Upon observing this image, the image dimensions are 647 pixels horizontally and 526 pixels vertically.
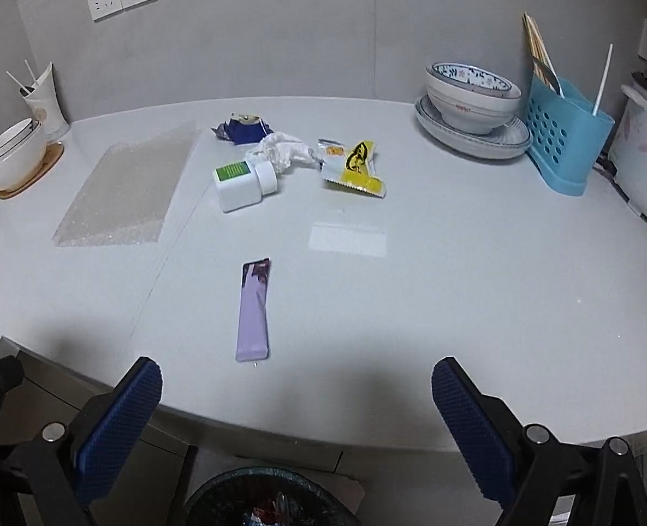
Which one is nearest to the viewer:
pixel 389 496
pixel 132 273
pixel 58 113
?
pixel 132 273

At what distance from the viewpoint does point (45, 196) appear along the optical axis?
424mm

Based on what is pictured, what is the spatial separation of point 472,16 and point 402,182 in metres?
0.334

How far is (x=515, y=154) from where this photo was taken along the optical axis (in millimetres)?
405

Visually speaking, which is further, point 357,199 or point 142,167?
point 142,167

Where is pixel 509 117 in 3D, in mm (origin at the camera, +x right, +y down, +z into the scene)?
(272, -210, 401)

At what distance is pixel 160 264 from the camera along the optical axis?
0.319m

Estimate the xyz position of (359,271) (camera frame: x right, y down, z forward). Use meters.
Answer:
(0.033, 0.008, 0.310)

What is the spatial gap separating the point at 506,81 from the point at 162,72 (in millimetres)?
627

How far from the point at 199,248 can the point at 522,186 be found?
0.422 meters

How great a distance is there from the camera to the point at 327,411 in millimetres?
229

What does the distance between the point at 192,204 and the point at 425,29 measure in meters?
0.453

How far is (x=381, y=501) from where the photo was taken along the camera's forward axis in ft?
2.611

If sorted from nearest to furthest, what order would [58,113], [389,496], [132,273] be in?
1. [132,273]
2. [58,113]
3. [389,496]

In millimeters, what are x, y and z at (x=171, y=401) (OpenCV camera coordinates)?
(-120, 110, 231)

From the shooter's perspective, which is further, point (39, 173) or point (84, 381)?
point (39, 173)

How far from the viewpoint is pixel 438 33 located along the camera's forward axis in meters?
0.432

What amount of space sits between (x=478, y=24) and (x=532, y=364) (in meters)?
0.504

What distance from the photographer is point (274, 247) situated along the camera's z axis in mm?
331

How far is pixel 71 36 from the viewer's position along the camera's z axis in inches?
17.58

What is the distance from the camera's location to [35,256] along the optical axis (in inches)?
13.20

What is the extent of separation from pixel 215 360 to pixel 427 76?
0.459 meters

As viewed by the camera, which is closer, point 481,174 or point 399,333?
point 399,333
